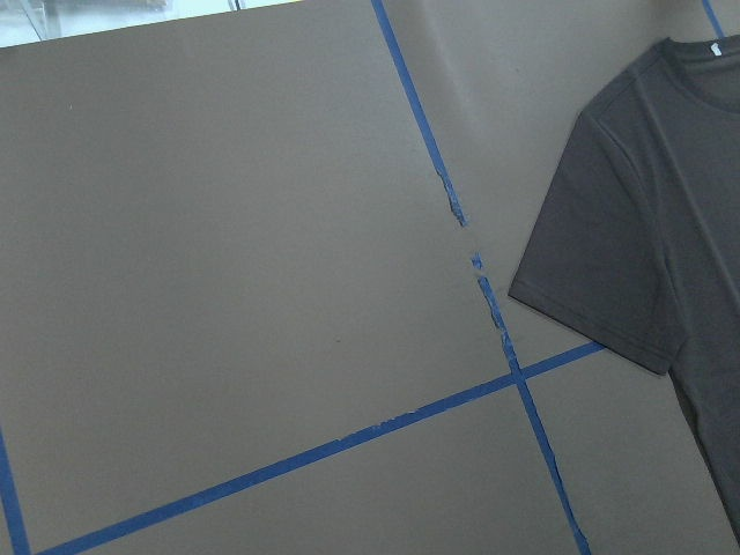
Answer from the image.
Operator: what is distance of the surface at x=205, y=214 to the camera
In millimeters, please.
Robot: 452 millimeters.
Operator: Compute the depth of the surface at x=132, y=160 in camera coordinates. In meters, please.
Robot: 0.450 meters.
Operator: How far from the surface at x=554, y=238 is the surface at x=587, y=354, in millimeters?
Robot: 112 millimeters.
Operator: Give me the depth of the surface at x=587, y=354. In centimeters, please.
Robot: 49.4 centimeters.
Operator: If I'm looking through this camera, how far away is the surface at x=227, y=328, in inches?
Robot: 17.1 inches.
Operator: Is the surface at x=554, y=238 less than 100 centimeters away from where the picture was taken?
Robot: Yes.
